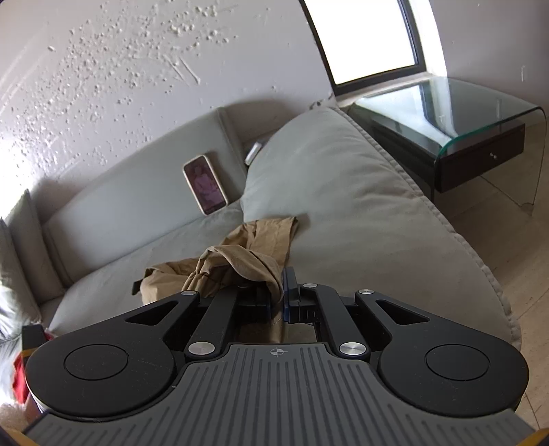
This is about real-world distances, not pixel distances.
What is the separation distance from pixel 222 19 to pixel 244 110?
0.32m

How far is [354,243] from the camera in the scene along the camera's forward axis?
1.042ft

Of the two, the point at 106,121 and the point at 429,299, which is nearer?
the point at 429,299

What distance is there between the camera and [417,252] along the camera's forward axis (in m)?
0.27

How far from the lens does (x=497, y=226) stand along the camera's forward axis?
67.0 centimetres

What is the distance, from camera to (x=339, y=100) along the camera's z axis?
2.752ft

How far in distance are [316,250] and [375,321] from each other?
0.896 feet

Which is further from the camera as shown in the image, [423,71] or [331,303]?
[423,71]

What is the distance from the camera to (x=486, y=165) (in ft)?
1.66

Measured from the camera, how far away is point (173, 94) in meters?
0.70

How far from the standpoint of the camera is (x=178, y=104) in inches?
28.37

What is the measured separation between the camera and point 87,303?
57.4cm

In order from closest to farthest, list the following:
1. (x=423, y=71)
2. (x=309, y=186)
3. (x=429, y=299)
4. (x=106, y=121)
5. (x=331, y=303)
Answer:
(x=331, y=303), (x=429, y=299), (x=309, y=186), (x=106, y=121), (x=423, y=71)

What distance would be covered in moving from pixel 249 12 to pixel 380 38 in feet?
1.72

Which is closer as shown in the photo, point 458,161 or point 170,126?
point 458,161

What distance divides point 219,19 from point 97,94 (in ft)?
1.57

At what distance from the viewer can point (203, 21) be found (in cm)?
58.2

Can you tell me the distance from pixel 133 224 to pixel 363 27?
1095 millimetres

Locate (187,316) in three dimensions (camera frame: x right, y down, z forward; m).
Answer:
(-0.031, 0.033, 0.076)

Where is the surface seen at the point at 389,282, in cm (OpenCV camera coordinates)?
(11.9, 7.1, 25.7)

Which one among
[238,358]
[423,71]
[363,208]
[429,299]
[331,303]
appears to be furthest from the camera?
[423,71]

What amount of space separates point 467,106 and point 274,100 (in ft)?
2.05

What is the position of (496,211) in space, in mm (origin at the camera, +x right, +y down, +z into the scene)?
(821, -26, 714)
